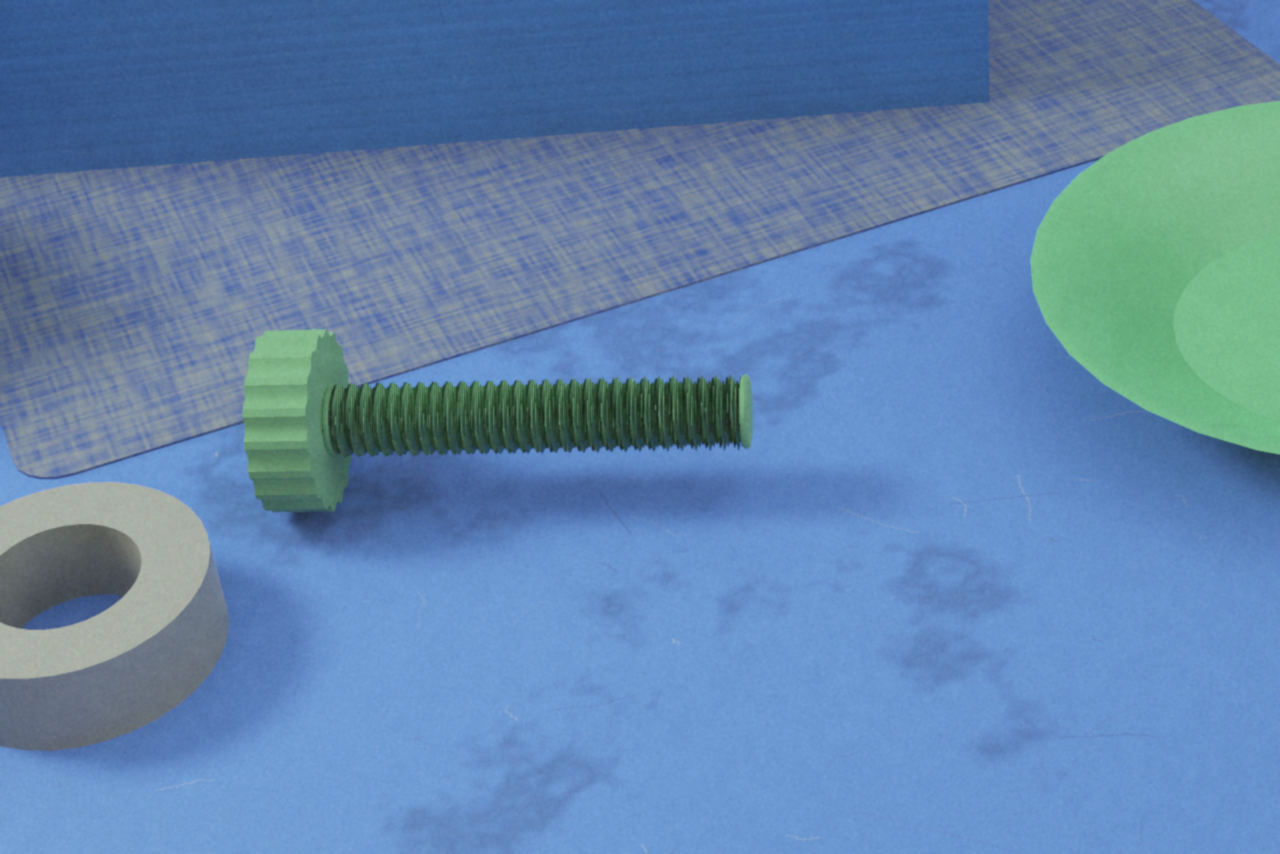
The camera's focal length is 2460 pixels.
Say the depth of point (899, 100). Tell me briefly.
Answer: Its depth is about 24.9in.
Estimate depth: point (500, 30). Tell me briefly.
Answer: That's 24.5in.
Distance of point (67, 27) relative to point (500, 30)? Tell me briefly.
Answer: My estimate is 4.3in.
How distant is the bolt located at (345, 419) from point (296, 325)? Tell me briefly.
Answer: approx 3.0in
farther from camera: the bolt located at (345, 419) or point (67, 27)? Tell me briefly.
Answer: Point (67, 27) is farther.
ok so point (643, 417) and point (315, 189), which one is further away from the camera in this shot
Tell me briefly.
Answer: I think point (315, 189).
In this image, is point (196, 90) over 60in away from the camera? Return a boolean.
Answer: false
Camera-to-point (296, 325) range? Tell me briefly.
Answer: Its depth is about 22.9in.
